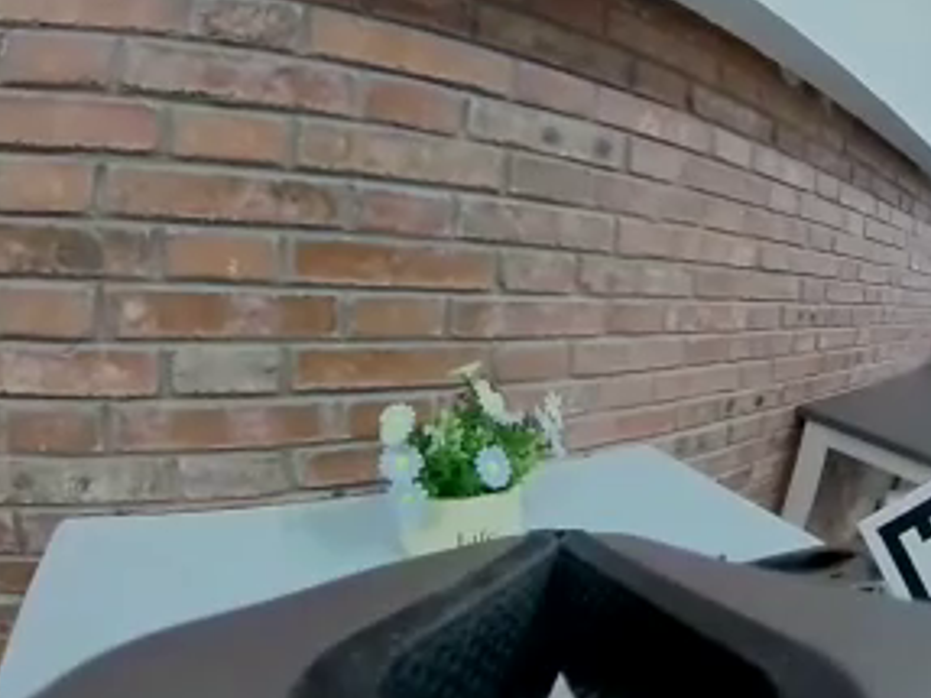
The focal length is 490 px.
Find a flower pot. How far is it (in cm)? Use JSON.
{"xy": [433, 524], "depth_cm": 42.0}
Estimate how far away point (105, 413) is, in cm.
38.2
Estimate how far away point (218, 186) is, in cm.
41.4
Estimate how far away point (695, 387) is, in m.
0.836
